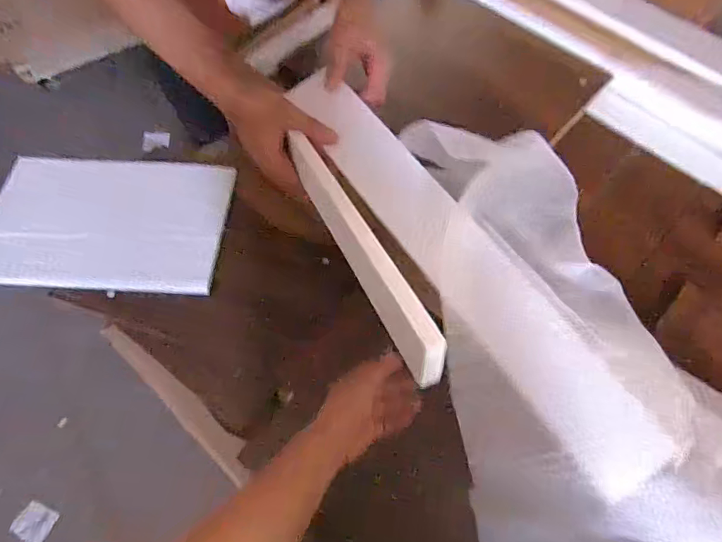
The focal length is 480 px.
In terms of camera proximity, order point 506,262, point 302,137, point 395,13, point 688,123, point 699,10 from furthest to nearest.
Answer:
point 699,10, point 395,13, point 688,123, point 302,137, point 506,262

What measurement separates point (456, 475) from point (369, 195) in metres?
0.311

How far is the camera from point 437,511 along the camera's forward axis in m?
0.340

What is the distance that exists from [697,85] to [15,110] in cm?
93.0

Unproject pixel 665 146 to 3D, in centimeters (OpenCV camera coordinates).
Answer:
(48.7, -19.7, 73.3)

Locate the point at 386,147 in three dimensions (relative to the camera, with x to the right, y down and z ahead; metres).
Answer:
(0.030, -0.135, 0.526)

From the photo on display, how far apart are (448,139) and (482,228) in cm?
9.4

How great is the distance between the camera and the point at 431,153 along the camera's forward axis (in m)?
0.481

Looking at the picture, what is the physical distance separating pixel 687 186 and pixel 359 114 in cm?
51.2

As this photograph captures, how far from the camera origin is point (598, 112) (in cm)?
76.4

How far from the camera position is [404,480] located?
34.8cm

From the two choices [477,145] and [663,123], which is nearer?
[477,145]

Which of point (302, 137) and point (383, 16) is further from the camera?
point (383, 16)

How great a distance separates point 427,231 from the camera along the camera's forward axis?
19.23 inches

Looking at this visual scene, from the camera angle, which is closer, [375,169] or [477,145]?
[477,145]

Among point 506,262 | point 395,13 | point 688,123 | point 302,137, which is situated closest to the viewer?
point 506,262

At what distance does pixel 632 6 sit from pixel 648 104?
15.30 inches

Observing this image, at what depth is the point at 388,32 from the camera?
93.9 cm

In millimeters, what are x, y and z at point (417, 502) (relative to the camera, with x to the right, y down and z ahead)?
(42, 167, 344)

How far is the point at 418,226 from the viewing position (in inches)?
19.54

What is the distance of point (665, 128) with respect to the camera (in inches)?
28.74

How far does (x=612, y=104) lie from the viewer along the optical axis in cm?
76.2
